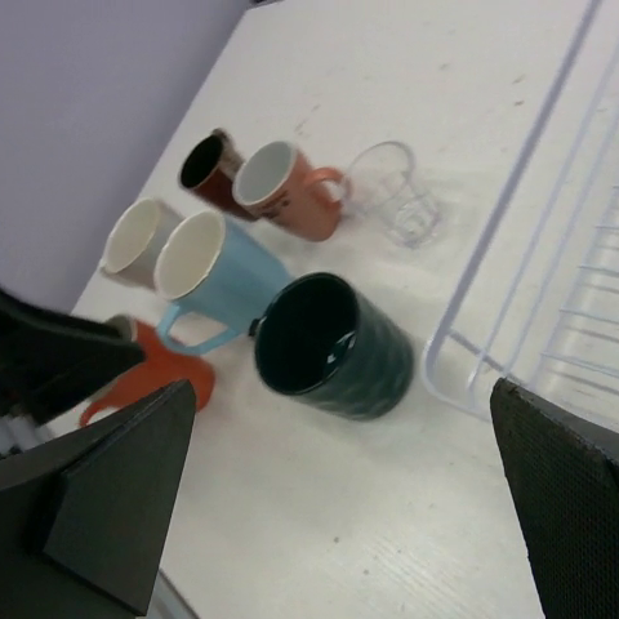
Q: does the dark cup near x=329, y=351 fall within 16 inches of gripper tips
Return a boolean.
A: True
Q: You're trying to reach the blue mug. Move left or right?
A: Left.
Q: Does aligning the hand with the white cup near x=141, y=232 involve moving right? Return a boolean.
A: False
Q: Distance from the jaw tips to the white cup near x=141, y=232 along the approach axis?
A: 11.7 inches.
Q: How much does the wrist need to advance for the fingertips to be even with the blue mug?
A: 7.5 inches.
